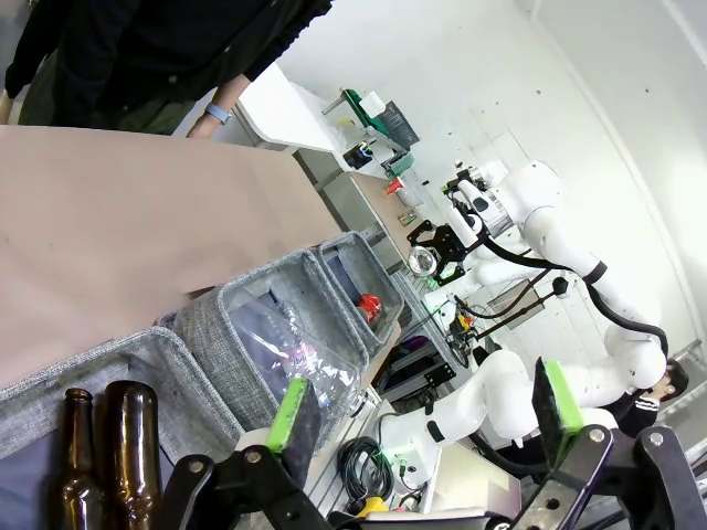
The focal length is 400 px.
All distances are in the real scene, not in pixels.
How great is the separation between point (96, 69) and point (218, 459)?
539mm

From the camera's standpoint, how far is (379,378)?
231.6cm

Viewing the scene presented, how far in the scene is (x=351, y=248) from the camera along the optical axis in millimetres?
985

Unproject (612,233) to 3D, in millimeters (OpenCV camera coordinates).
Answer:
(2132, -310, 2817)

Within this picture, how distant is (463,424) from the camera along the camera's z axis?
33.30 inches

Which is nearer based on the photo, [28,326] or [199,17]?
[28,326]

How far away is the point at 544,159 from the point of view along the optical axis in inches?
115.36

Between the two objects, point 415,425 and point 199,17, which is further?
point 415,425

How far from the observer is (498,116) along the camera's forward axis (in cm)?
299.3

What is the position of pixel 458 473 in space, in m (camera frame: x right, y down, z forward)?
(0.303, 0.582, 1.027)

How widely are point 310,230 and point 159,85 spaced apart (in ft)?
1.598

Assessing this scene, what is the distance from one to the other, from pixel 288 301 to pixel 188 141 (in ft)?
1.187

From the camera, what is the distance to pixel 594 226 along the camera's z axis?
9.412 ft

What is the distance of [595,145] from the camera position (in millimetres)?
2727

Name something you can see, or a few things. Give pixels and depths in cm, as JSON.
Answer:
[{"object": "brown bottles", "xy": [133, 453], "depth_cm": 27.1}]

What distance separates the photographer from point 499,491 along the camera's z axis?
105.4 centimetres

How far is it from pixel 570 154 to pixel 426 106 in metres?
1.270
